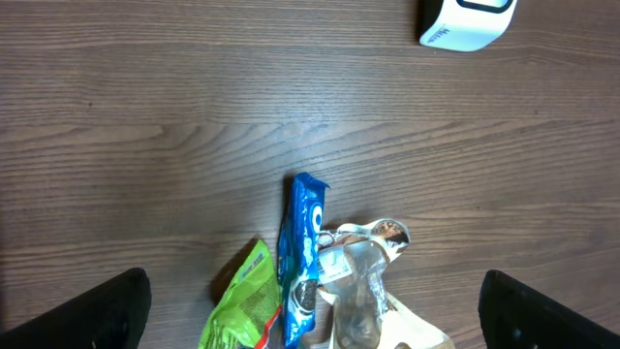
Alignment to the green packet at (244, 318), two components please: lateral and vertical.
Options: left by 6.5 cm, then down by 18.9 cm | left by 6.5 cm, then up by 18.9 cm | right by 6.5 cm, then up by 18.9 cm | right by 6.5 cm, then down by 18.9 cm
left by 6.5 cm, then down by 18.9 cm
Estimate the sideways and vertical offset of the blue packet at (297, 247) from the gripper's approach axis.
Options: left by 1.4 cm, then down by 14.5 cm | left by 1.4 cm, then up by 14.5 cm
left by 1.4 cm, then down by 14.5 cm
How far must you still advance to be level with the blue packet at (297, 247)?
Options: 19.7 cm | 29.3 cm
19.7 cm
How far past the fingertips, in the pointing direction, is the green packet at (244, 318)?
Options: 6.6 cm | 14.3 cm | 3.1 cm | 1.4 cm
14.3 cm
